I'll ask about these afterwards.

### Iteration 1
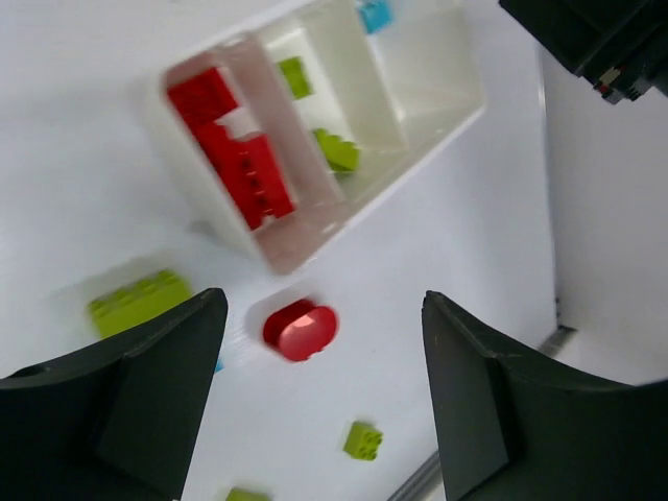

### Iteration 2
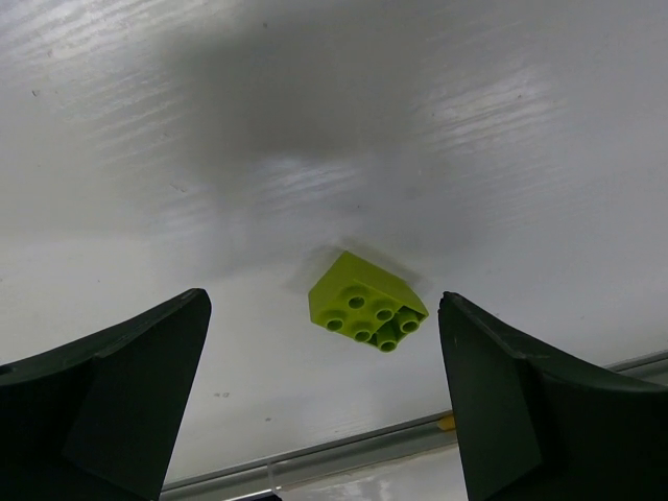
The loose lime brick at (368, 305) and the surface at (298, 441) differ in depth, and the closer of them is the loose lime brick at (368, 305).
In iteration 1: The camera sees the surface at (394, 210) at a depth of 44.6 centimeters.
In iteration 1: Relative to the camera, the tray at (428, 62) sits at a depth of 38.3 centimeters.
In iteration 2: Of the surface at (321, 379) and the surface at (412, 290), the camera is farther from the surface at (321, 379).
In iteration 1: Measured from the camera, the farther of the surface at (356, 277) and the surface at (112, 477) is the surface at (356, 277).
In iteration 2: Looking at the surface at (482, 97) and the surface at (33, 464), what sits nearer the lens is the surface at (33, 464).
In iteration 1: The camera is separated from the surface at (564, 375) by 7.2 centimeters.
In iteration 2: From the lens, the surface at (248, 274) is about 19.0 centimeters away.
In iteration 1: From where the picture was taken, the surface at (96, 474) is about 7.6 centimeters away.
